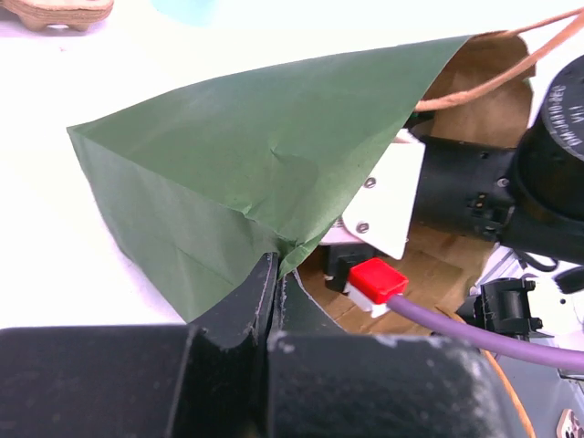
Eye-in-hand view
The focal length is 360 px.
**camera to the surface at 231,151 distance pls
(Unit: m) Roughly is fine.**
0.16

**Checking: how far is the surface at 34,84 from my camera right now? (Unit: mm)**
346

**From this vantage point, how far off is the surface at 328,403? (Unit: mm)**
29

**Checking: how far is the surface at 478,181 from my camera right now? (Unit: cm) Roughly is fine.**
19

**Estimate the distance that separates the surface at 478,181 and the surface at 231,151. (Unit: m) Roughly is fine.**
0.13

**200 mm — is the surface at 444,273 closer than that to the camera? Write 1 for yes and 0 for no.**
0

